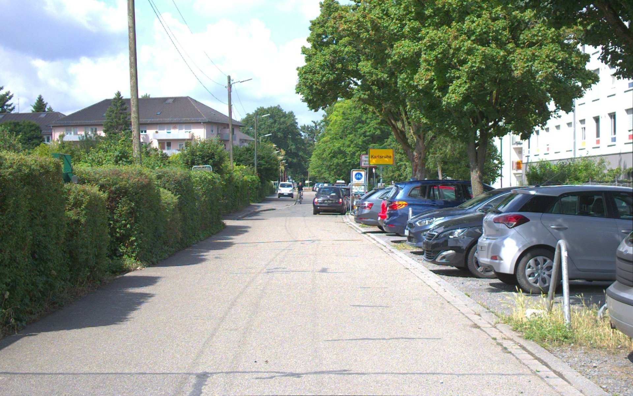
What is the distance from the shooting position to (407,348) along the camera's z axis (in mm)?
10385

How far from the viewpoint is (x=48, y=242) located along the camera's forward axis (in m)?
12.4

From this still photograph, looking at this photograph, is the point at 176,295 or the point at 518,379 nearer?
the point at 518,379

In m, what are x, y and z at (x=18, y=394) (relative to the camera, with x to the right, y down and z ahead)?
(-2.11, 1.42, 8.06)

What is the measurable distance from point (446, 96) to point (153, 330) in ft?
49.9

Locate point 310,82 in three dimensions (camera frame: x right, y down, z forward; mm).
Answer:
(-137, -3820, 39210)

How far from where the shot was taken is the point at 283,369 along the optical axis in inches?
362

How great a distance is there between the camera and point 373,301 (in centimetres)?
1455

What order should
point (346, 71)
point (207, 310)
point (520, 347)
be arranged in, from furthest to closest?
point (346, 71), point (207, 310), point (520, 347)

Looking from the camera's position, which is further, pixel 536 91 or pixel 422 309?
pixel 536 91

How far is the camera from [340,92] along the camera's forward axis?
130ft

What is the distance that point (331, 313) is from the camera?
1311 centimetres

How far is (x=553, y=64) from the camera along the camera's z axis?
77.4ft

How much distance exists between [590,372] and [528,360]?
0.77 meters

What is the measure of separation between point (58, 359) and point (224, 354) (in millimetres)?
1436

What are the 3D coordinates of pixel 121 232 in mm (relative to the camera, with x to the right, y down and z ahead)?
(-3341, 657, 19527)

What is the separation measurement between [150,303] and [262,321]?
7.26 feet

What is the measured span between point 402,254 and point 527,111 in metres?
5.38

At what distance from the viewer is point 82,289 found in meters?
15.1

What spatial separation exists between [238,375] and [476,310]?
5.25 m

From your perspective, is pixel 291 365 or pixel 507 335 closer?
pixel 291 365

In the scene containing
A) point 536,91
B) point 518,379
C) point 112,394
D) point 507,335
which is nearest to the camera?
point 112,394

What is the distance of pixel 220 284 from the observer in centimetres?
1673
